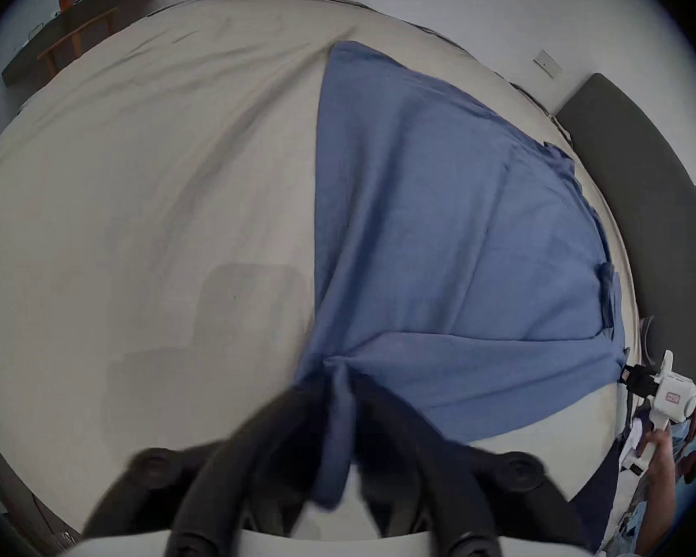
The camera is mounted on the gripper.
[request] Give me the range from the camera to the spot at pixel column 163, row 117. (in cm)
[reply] The z-distance from the camera to the spot at pixel column 163, row 117 is 11.8 centimeters.
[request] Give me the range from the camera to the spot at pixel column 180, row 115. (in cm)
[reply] The z-distance from the camera to the spot at pixel column 180, row 115 is 12.3 centimeters.
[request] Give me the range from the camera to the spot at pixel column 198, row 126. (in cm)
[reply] The z-distance from the camera to the spot at pixel column 198, row 126 is 12.6 centimeters.
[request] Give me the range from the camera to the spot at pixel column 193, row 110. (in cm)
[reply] The z-distance from the camera to the spot at pixel column 193, row 110 is 12.8 centimeters.
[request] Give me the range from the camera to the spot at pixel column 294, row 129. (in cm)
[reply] The z-distance from the camera to the spot at pixel column 294, row 129 is 15.5 centimeters.
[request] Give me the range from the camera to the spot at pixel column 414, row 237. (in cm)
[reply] The z-distance from the camera to the spot at pixel column 414, row 237 is 16.4 centimeters.
